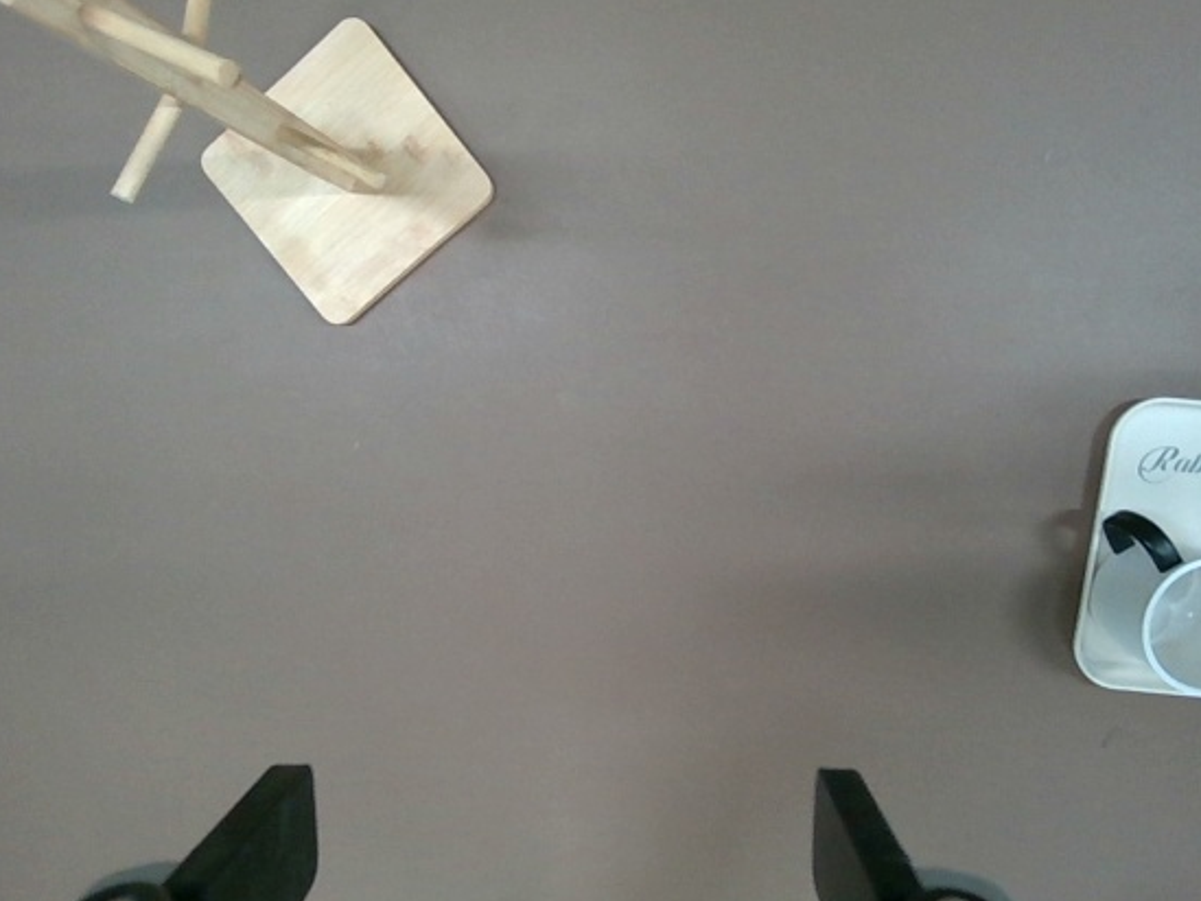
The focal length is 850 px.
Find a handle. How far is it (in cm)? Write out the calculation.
Position in the image: (1123, 528)
Edge pixels: (1103, 522), (1179, 555)
Apparent span = √((1179 − 1103)² + (555 − 522)²) = 83 px
Real span ≈ 5.8 cm
Distance = focal length × real span ÷ apparent span = 850 × 5.8 ÷ 83 = 59.4 cm
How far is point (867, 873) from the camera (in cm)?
11.7
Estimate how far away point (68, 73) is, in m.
0.62
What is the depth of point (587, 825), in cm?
68.8
